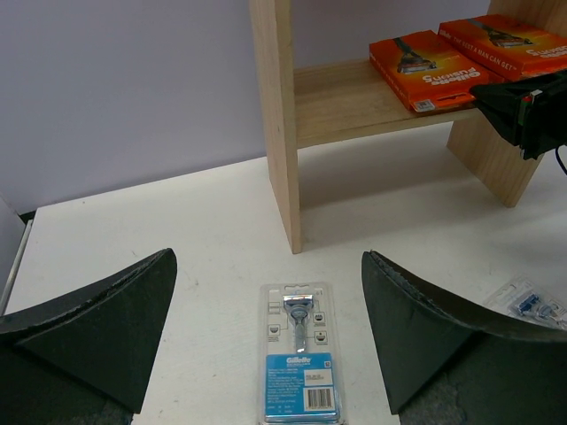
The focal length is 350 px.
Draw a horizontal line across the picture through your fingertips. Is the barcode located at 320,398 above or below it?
Below.
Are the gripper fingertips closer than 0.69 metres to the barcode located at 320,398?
Yes.
